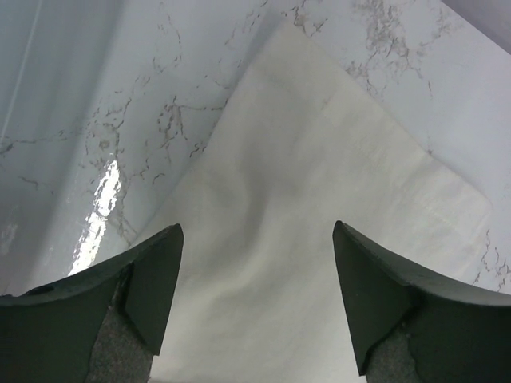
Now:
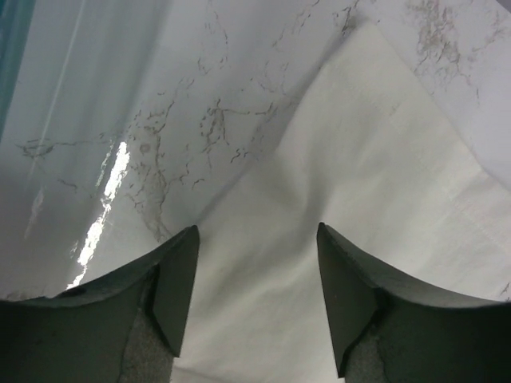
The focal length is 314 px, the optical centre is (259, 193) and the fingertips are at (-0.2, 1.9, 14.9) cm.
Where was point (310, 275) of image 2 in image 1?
[264, 275]
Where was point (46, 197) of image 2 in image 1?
[6, 194]
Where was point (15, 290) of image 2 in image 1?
out of view
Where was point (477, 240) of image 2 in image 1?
[431, 224]
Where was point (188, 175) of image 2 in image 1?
[148, 170]
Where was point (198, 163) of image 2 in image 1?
[157, 159]
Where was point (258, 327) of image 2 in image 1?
[220, 329]
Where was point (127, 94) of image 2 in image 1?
[85, 93]
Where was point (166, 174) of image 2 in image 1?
[126, 169]
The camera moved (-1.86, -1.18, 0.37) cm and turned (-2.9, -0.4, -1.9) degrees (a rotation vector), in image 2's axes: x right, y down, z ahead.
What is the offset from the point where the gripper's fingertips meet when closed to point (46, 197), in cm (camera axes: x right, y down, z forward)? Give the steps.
Match in image 1: (6, 194)
Lens distortion: small
Corrected for the turn = (6, 194) rotated by (2.9, 0.4, 1.9) degrees = (10, 170)
Disparity in x = 10 - 46 = -36 px
Pixels from centre = 10 - 259 = -249 px
Depth = (focal length · move right - pixels from centre · move ahead) / disparity = (314 · (-1.86) - (-249) · 0.37) / (-36) = (-584.04 - (-92.13)) / (-36) = -491.91 / (-36) = 13.7 cm
Right of the camera = (x - centre x) · depth / focal length = (46 - 259) · 13.7 / 314 = -9.3 cm
Down from the camera = (y - centre y) · depth / focal length = (197 - 193) · 13.7 / 314 = 0.2 cm
From the fingertips = (right, down, depth) - fingertips = (-9.3, 0.2, 13.7) - (-0.2, 1.9, 14.9) = (-9.1, -1.7, -1.2) cm
Is that point where the fingertips would close? no
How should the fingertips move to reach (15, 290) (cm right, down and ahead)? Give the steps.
Match in image 1: out of view, so can't triangulate
Depth ≈ 14.3 cm
Right of the camera ≈ -11.3 cm
Down from the camera ≈ 4.5 cm
From the fingertips = (right, down, depth) - fingertips = (-11.3, 4.5, 14.3) - (-0.2, 1.9, 14.9) = (-11.1, 2.6, -0.6) cm
Is that point where the fingertips would close? no
